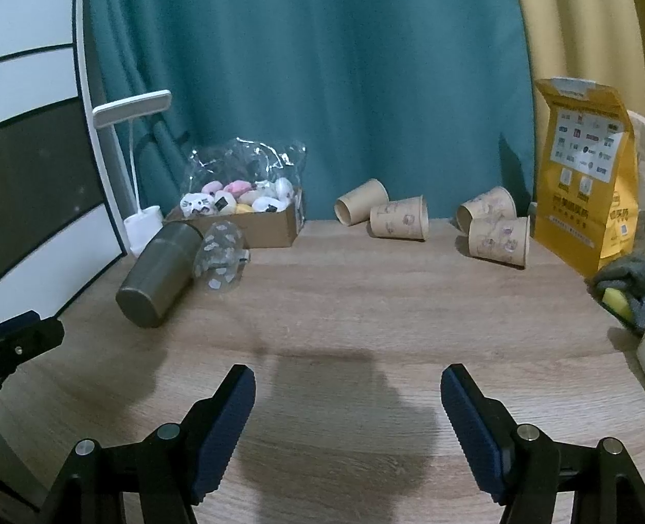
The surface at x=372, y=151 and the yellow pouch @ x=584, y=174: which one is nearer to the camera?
The yellow pouch @ x=584, y=174 sits closer.
